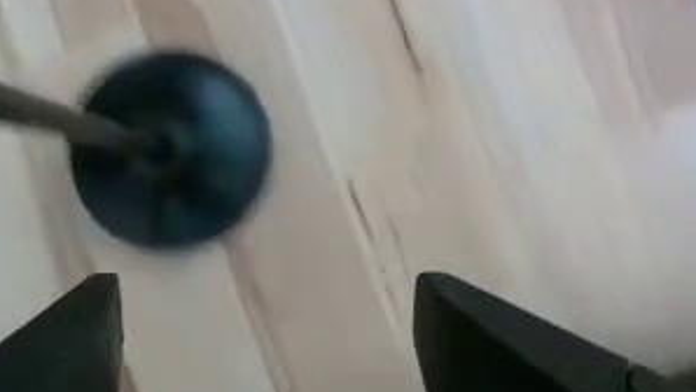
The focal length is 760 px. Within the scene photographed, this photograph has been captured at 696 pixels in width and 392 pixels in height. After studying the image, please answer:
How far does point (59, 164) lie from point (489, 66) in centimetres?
16.1

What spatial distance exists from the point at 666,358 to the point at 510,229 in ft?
0.224

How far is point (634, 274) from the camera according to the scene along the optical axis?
0.289 meters

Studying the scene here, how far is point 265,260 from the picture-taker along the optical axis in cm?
27.9

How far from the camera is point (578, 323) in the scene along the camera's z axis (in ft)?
0.940

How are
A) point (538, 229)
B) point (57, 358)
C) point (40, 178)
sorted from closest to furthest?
point (57, 358) < point (40, 178) < point (538, 229)

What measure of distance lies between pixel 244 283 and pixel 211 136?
5.6 centimetres

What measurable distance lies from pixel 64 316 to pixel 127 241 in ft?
0.621

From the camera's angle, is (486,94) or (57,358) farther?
(486,94)

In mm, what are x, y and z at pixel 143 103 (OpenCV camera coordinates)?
(-73, -33, 263)

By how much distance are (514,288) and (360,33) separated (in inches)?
4.20

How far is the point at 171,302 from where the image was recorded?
10.82 inches

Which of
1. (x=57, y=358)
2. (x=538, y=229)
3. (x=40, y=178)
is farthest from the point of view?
(x=538, y=229)

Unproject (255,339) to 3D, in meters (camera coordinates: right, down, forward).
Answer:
(-0.035, 0.053, 0.282)

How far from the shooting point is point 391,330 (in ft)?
0.935

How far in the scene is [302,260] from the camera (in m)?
0.281

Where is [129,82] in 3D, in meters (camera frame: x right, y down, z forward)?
(-0.078, -0.041, 0.263)

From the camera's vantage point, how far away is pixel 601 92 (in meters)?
0.287

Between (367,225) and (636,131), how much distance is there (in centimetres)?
10.0

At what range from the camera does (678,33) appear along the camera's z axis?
0.936 feet

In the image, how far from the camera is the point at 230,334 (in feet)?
0.922

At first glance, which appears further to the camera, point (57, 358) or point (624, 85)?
point (624, 85)
